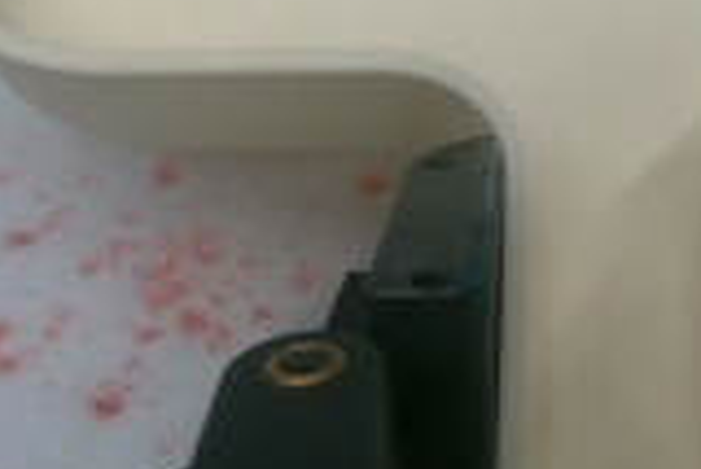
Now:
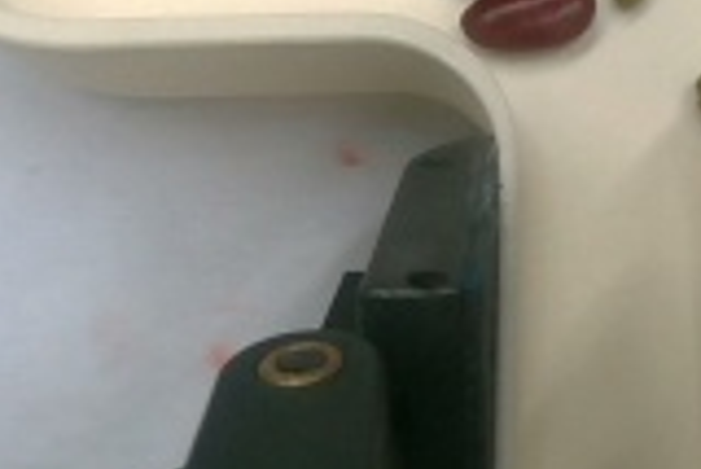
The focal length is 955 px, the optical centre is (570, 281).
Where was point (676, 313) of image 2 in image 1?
moved
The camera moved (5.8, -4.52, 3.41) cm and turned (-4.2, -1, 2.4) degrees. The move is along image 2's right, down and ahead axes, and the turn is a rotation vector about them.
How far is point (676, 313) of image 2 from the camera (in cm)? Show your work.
Same point in image 1: it moved, so can't triangulate
Estimated depth ≈ 9.9 cm
